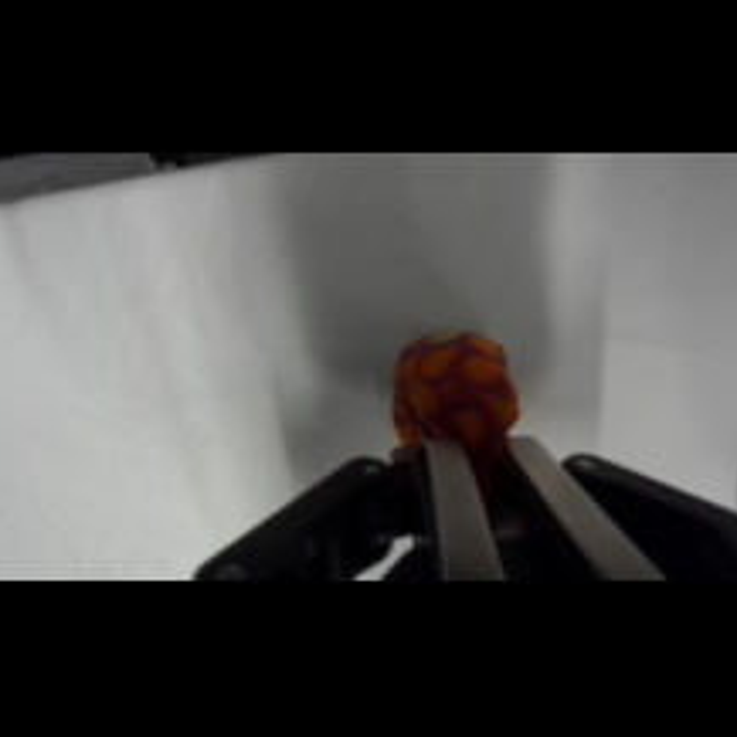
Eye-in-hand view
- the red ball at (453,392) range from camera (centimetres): 12.3
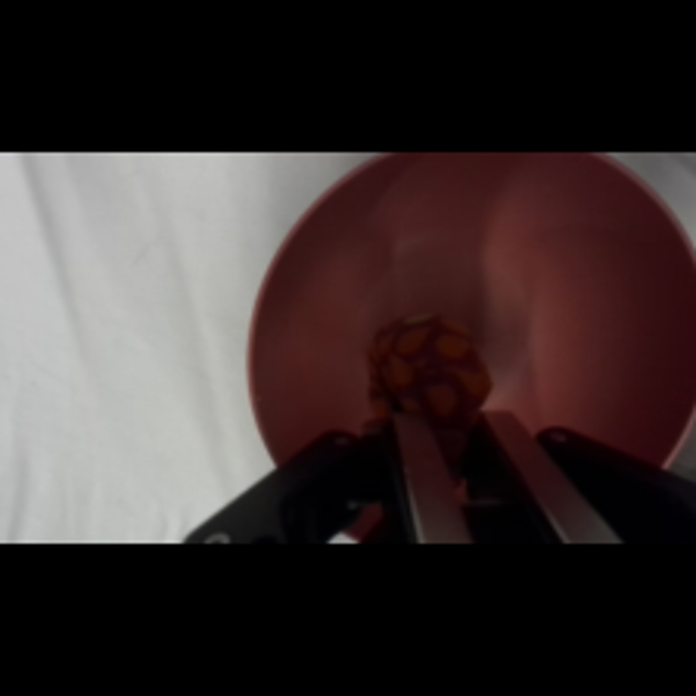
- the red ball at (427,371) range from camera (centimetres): 12.3
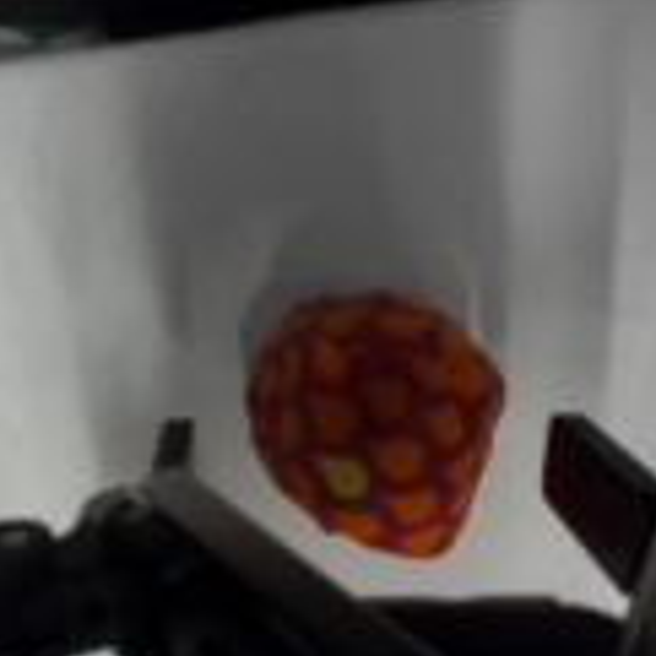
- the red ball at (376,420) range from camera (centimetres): 14.8
